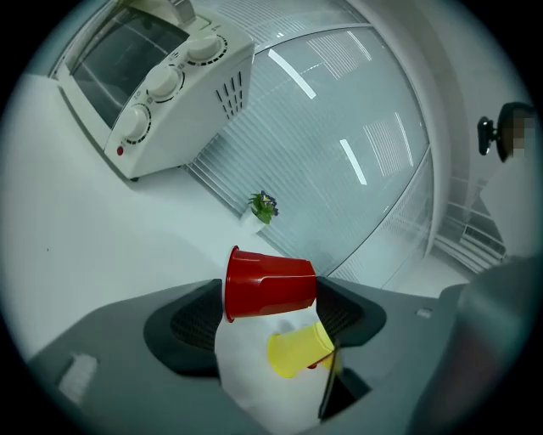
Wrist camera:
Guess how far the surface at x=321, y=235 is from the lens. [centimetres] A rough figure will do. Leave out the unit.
63
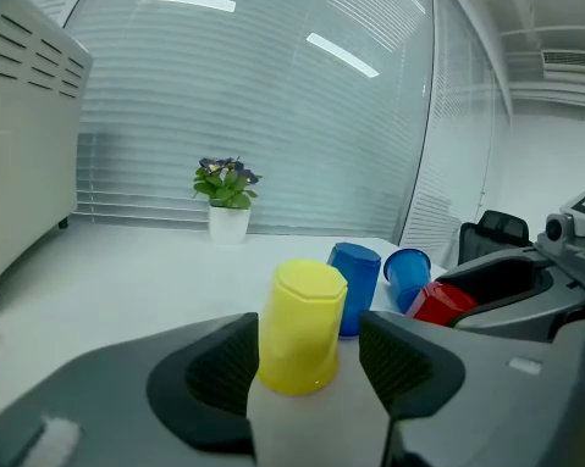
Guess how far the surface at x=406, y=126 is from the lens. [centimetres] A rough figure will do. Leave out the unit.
50
